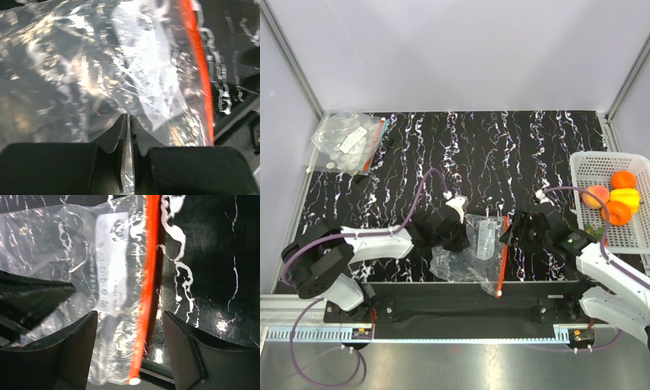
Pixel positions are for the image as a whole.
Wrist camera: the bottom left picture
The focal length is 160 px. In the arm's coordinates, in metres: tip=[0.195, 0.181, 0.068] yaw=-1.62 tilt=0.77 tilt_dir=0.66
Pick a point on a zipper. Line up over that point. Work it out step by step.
Zipper: at (148, 288)
Where the gripper would land: (155, 297)
Offset right in the picture ≈ -0.006 m
Offset up in the picture ≈ 0.012 m
Picture right, in the arm's axes = (cos(yaw), sin(yaw)) = (cos(-1.62), sin(-1.62)) = (-0.049, -0.999)
Picture up, in the arm's axes = (-sin(yaw), cos(yaw)) = (0.999, -0.049)
Move = offset right × picture right + offset up × picture up = -0.006 × (-0.049, -0.999) + 0.012 × (0.999, -0.049) = (0.012, 0.005) m
Goal = tip + move = (0.195, 0.181) + (0.012, 0.005) = (0.207, 0.186) m
Distance to move = √(0.012² + 0.005²) = 0.013 m
Lined up to begin with (within 0.02 m)? 0.013 < 0.02, so yes
